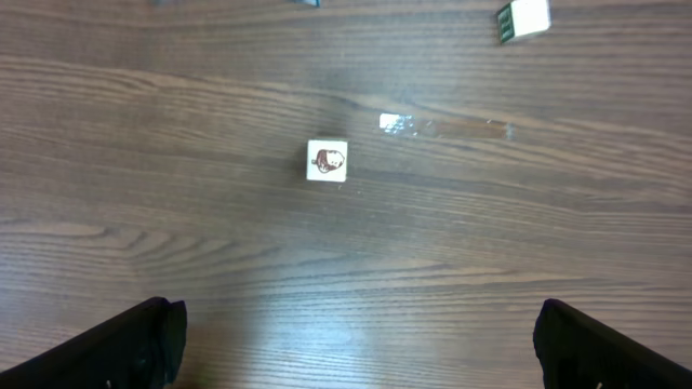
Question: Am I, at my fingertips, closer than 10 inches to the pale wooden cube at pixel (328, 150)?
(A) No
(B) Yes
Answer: B

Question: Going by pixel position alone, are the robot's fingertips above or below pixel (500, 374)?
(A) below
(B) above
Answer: B

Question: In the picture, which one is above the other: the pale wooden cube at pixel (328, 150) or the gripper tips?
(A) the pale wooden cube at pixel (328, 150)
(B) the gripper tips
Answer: A

